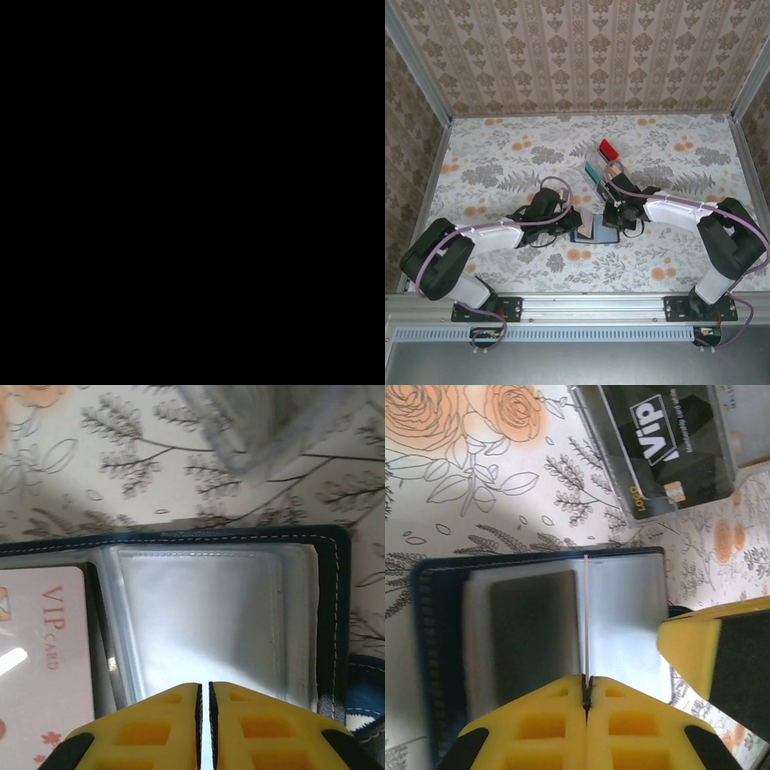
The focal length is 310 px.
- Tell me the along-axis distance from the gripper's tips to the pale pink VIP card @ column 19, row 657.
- Approx. 1.5cm.
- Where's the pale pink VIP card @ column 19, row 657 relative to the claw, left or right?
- Left, as far as I can tell.
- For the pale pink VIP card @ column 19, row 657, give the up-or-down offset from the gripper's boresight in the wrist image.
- Around 0.2cm up, I think.
